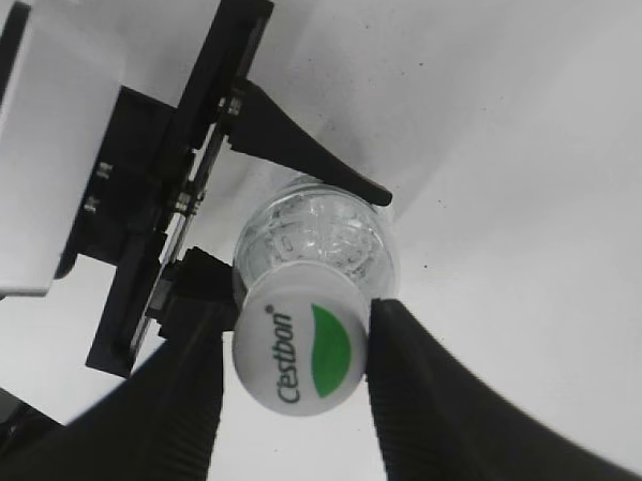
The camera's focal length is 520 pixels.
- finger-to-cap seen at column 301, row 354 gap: 0.8 cm
